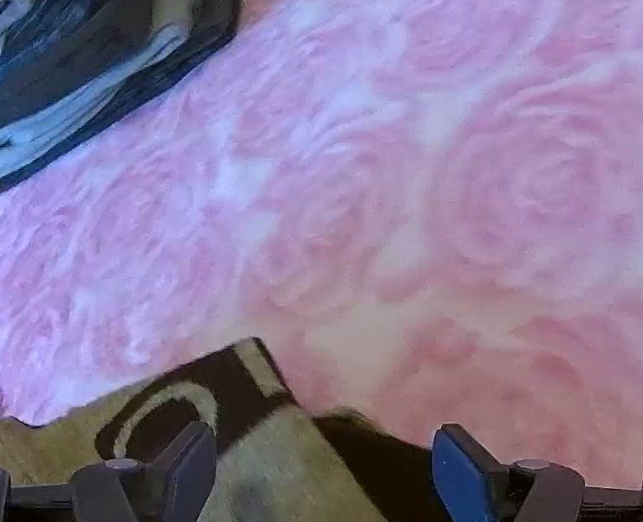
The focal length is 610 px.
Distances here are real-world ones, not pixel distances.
distance from the spot at pixel (563, 61) to the spot at pixel (152, 189): 30.0cm
distance from camera to the spot at pixel (563, 61): 29.4cm
the spot at pixel (531, 449) depth (from camera): 20.3cm
depth at the spot at pixel (290, 343): 29.0cm
Distance (the spot at pixel (165, 185), the spot at pixel (267, 326)): 18.3cm
the spot at pixel (165, 185) camera distance: 44.0cm
camera depth of the spot at pixel (152, 189): 44.7cm
sensor-to-spot at pixel (267, 326) distance: 30.5cm
